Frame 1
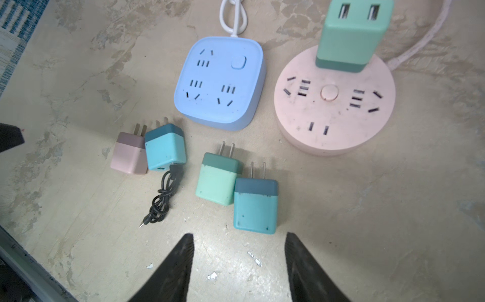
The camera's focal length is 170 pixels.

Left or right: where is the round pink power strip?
right
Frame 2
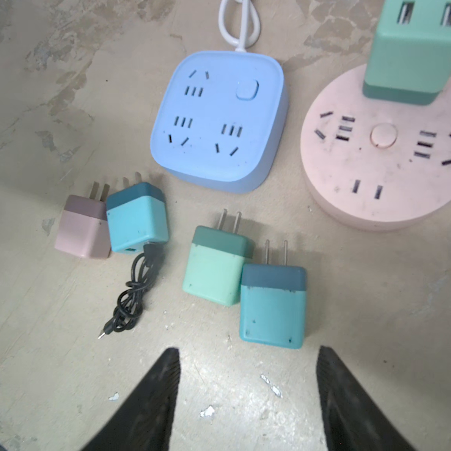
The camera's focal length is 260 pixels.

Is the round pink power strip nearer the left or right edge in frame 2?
right
